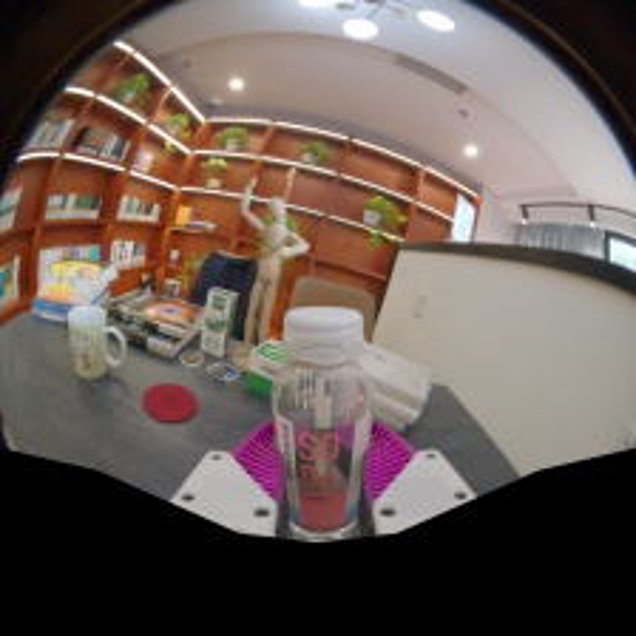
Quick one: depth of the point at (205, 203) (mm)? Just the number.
2056
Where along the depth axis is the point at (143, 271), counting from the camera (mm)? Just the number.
1973
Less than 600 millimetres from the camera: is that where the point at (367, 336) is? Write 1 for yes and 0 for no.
0
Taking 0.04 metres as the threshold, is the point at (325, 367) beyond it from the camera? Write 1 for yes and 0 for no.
1
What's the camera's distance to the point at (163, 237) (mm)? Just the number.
1989
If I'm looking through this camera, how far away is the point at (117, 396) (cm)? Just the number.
22.0
